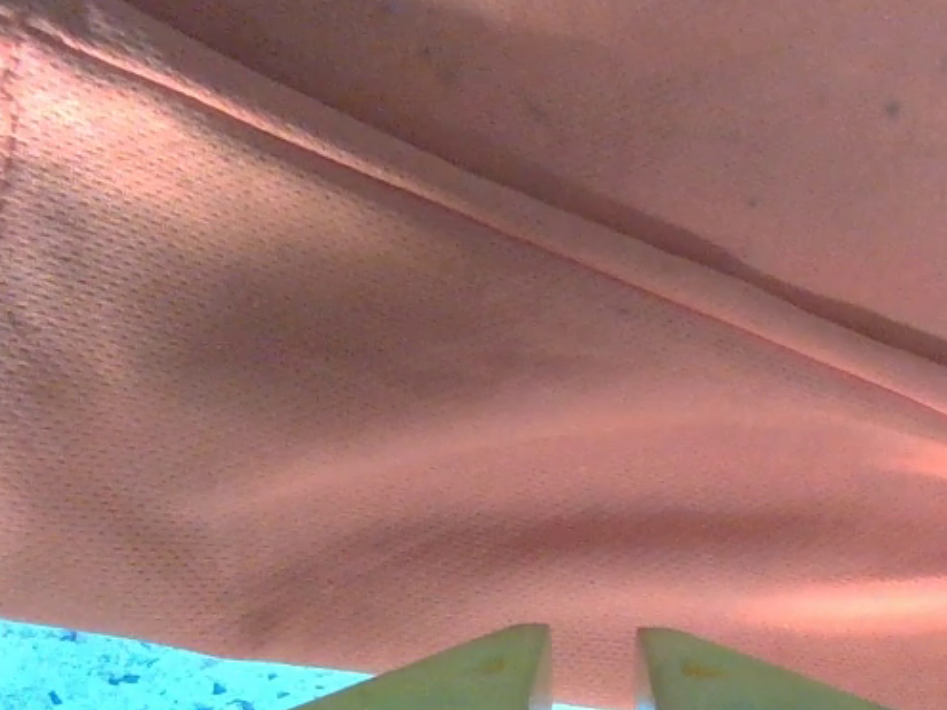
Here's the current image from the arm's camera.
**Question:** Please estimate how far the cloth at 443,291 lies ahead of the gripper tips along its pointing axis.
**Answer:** 55 millimetres

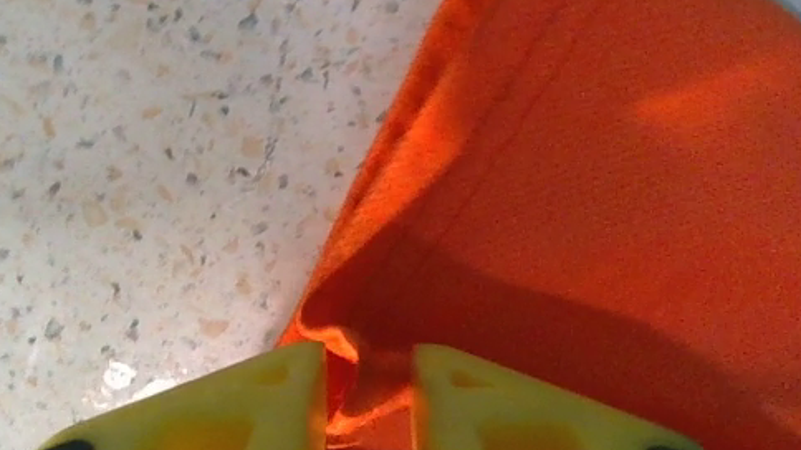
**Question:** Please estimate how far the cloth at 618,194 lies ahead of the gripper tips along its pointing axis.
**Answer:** 44 millimetres

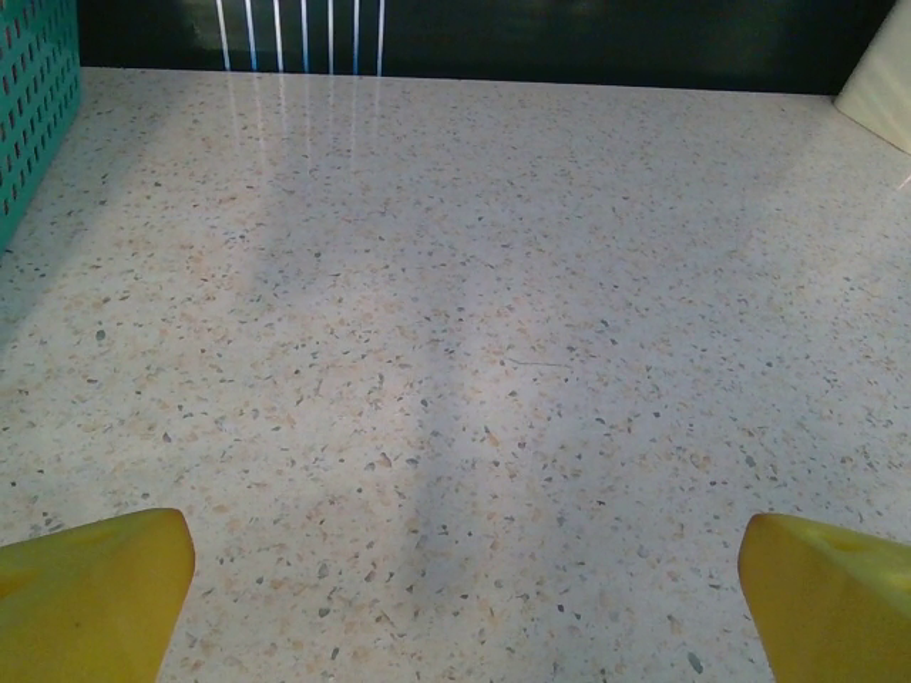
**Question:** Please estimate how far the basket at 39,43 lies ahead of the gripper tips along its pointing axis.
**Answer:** 209 millimetres

